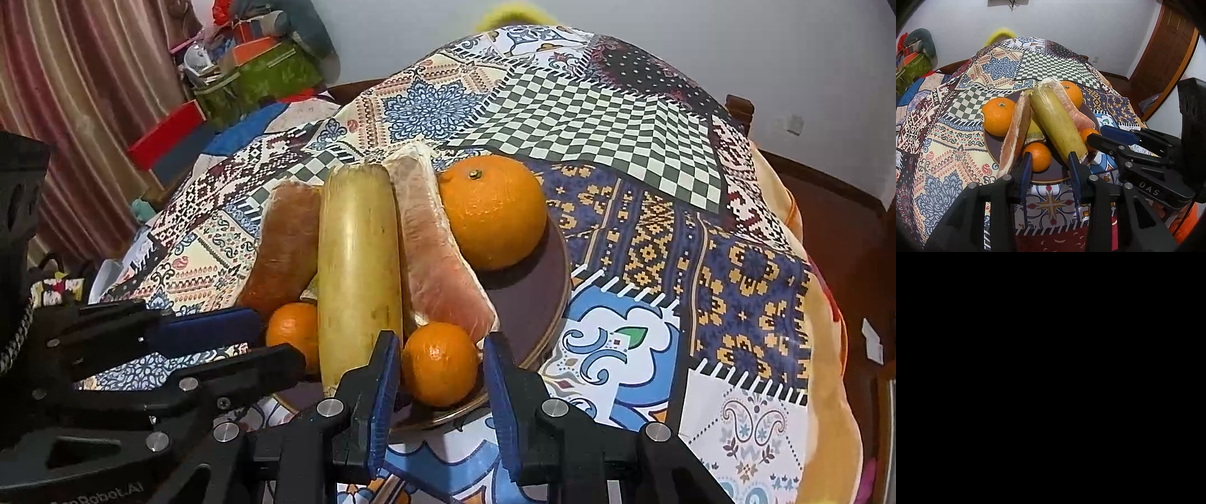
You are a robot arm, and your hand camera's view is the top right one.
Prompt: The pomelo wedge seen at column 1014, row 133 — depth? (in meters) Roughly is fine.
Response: 0.12m

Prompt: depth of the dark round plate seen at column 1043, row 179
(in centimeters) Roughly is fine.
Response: 13cm

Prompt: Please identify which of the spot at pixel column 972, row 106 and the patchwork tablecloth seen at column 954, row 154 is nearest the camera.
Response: the patchwork tablecloth seen at column 954, row 154

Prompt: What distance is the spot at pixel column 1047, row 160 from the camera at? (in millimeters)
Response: 141mm

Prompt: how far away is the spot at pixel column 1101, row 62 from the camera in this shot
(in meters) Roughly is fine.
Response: 1.50m

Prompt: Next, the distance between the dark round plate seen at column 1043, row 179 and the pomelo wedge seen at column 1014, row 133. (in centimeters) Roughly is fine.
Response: 7cm

